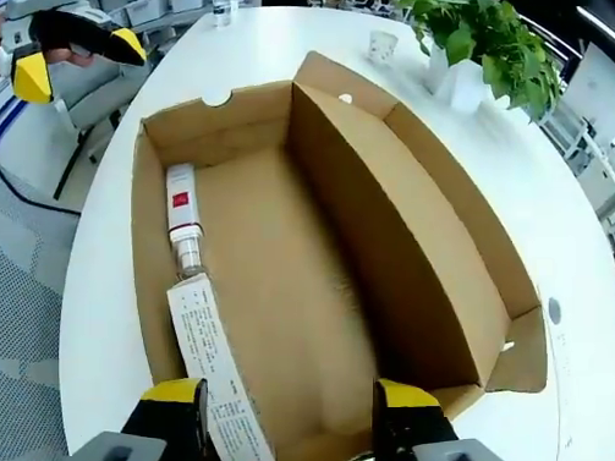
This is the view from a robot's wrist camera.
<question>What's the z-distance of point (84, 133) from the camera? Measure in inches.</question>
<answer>approx. 52.2 in</answer>
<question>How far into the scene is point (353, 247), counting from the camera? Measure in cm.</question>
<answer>approx. 21.5 cm</answer>
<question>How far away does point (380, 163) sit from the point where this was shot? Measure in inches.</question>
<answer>approx. 7.5 in</answer>
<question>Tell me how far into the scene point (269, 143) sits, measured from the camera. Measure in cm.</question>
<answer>approx. 28.3 cm</answer>
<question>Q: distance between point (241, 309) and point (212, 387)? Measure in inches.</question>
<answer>approx. 3.4 in</answer>
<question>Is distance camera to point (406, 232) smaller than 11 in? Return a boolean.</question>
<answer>true</answer>
